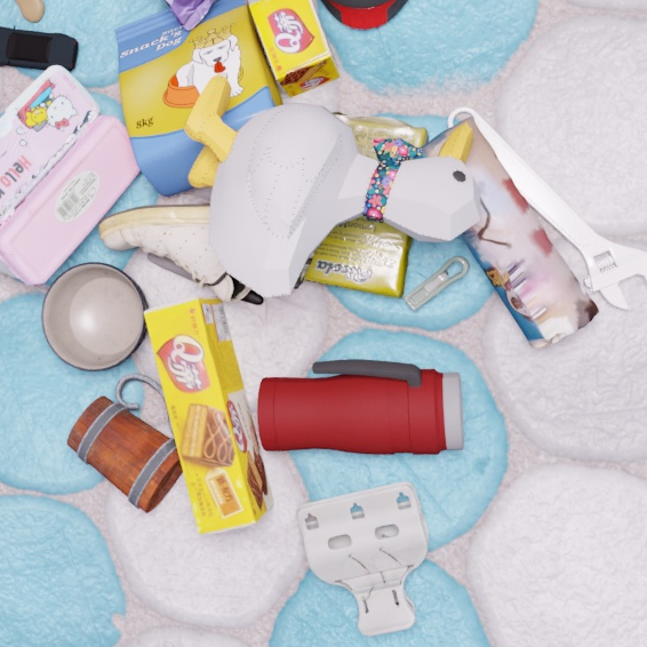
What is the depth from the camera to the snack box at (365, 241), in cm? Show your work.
Edges: (384, 117), (352, 289)
True size across the view ≈ 18.2 cm
Size in pixels = √((384 - 352)² + (289 - 117)²) = 175 px
Focal length ≈ 1050 px
Depth = focal length · true size / size in pixels = 1050 · 18.2 / 175 = 109.2 cm
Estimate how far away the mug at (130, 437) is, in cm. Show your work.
Edges: (89, 404), (176, 480)
True size across the view ≈ 12.3 cm
Size in pixels = √((176 - 89)² + (480 - 404)²) = 116 px
Depth = focal length · true size / size in pixels = 1050 · 12.3 / 116 = 111.3 cm
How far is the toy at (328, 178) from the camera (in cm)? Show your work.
Edges: (209, 208), (483, 208)
True size across the view ≈ 24.5 cm
Size in pixels = 483 - 209 = 274 px
Depth = focal length · true size / size in pixels = 1050 · 24.5 / 274 = 93.9 cm
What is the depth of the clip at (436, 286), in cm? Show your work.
Edges: (406, 304), (467, 259)
True size across the view ≈ 7.7 cm
Size in pixels = √((467 - 406)² + (304 - 259)²) = 76 px
Depth = focal length · true size / size in pixels = 1050 · 7.7 / 76 = 106.4 cm
